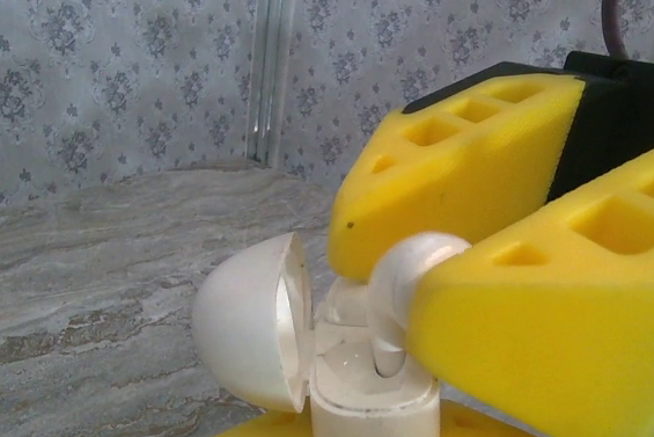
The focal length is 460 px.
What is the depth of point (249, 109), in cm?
75.0
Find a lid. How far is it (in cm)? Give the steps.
Pixel: (252, 304)
Opposite edges: (248, 248), (255, 404)
Apparent size = √((255 − 248)² + (404 − 248)²) = 156 px
Physical size ≈ 2.2 cm
Distance from the camera = focal length × physical size ÷ apparent size = 460 × 2.2 ÷ 156 = 6.5 cm
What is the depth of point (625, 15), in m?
0.499
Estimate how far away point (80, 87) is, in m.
0.496
